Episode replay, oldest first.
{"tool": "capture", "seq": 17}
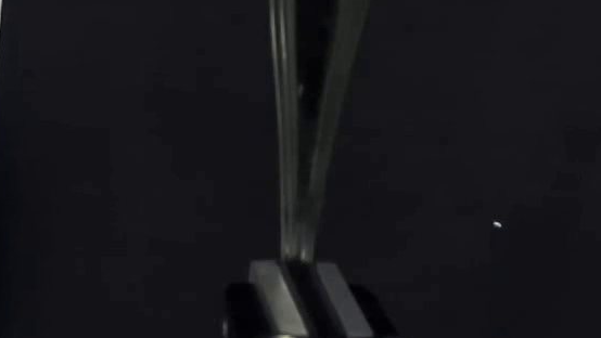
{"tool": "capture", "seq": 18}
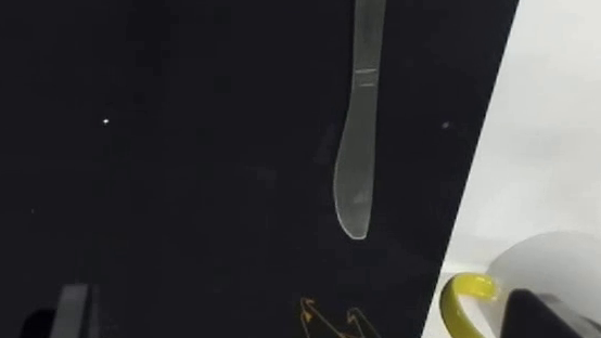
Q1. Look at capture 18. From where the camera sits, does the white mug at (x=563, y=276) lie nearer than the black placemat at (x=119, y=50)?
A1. Nope

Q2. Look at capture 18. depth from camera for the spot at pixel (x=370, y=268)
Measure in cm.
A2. 47.9 centimeters

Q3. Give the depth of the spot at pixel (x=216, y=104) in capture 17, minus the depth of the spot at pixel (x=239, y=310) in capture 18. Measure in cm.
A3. -20.9 centimeters

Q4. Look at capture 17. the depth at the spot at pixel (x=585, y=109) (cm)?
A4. 27.4 centimeters

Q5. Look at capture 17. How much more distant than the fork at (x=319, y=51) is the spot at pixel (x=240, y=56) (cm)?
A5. 9.7 centimeters

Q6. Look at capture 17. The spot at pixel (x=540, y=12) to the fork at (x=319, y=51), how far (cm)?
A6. 11.9 centimeters

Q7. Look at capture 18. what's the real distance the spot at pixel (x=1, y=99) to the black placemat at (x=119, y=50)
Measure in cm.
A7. 6.8 centimeters

